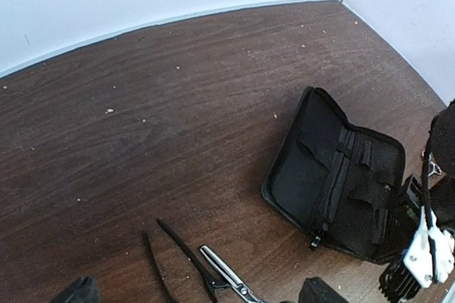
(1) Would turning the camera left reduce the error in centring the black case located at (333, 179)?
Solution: No
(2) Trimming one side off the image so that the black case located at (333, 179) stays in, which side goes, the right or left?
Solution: Left
